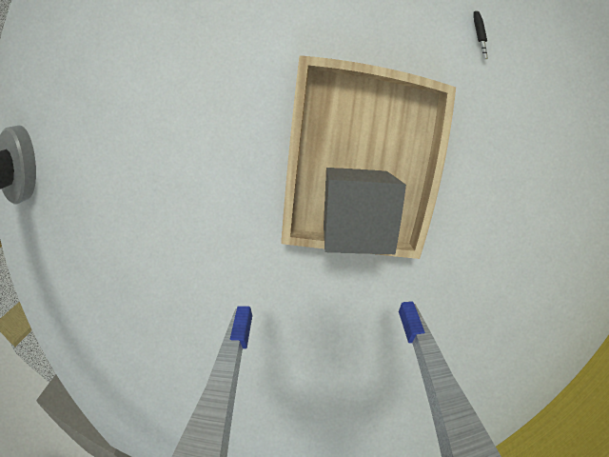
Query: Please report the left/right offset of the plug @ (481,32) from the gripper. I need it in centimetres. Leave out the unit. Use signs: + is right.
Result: 10.7
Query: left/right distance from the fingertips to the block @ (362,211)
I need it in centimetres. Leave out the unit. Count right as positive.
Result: 1.6
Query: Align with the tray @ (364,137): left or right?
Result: right
